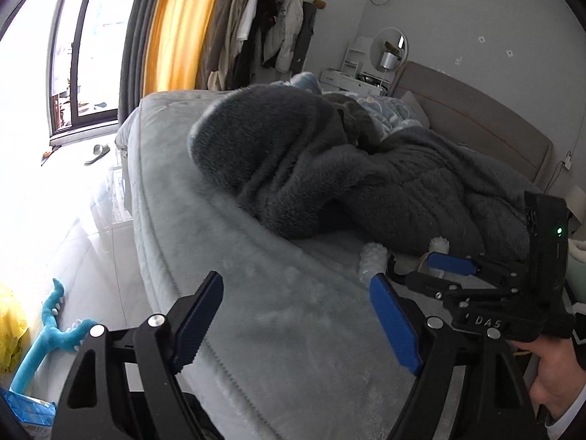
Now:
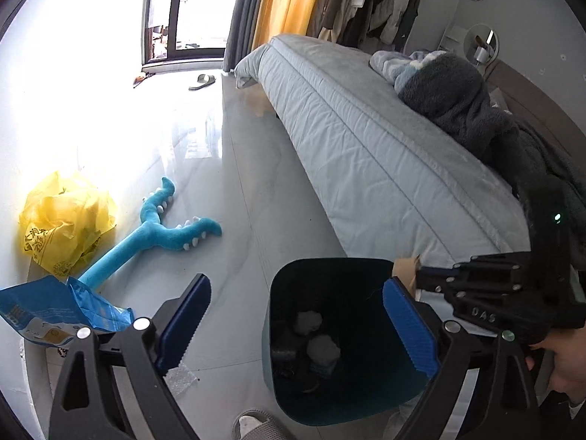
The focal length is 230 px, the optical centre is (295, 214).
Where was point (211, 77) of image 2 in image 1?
[105, 147]
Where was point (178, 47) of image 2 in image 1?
[83, 111]
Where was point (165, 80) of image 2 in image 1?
[68, 154]
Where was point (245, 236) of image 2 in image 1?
hidden
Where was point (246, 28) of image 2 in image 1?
[134, 86]
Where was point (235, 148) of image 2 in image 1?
[114, 234]
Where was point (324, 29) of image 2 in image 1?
[211, 72]
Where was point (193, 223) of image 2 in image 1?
[77, 326]
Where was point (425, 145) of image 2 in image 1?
[177, 271]
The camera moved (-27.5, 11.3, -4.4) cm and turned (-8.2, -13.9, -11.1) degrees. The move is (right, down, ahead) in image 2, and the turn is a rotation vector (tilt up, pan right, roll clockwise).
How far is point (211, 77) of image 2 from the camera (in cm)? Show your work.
Match in image 1: (105, 147)
Lens distortion: too large to triangulate
Depth ≈ 130.8 cm
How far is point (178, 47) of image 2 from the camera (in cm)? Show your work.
Match in image 1: (83, 111)
Lens distortion: too large to triangulate
Depth ≈ 143.3 cm
